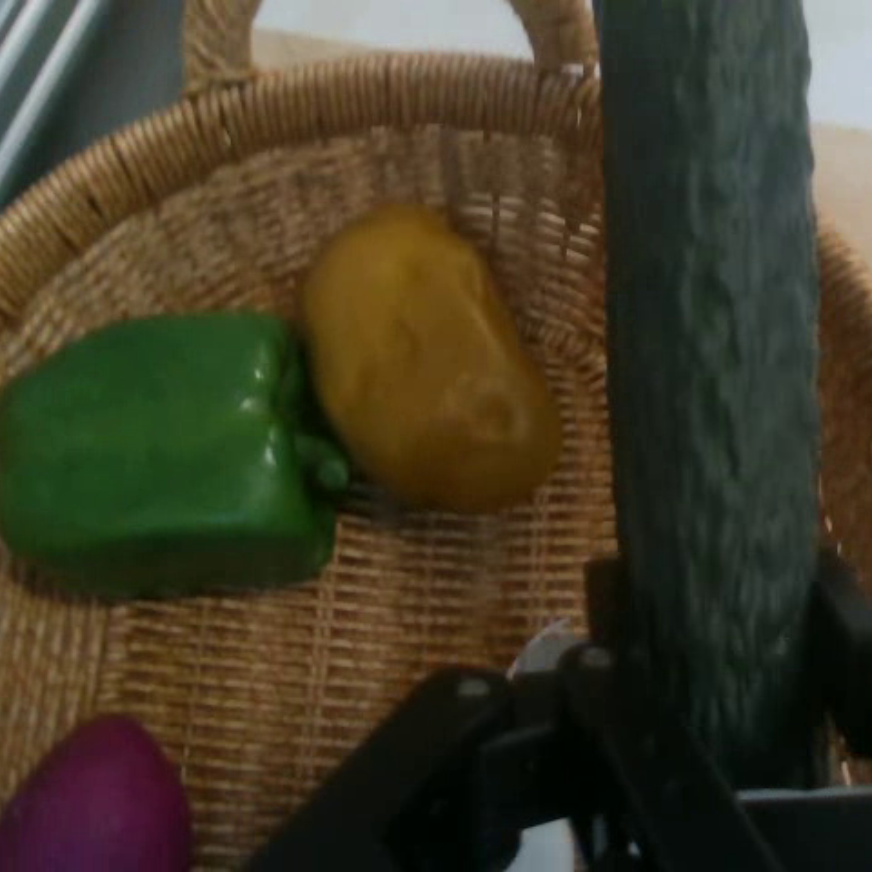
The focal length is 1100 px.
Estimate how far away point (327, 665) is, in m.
0.298
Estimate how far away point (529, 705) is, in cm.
13.9
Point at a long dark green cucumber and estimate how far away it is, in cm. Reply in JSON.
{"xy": [713, 346], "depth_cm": 14.5}
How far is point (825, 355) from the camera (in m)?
0.267
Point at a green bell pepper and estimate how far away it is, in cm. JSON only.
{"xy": [164, 456], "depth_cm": 26.6}
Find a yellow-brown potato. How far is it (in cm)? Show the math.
Position in the image: (426, 364)
Endpoints: (346, 227), (496, 512)
Size in the image = sqrt((496 - 346)^2 + (512 - 227)^2) = 322 px
Physical size: about 8.5 cm
Distance = focal length * physical size / size in the image = 1100 * 8.5 / 322 = 29.0 cm
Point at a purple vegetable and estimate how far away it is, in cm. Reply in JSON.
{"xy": [91, 802], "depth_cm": 25.6}
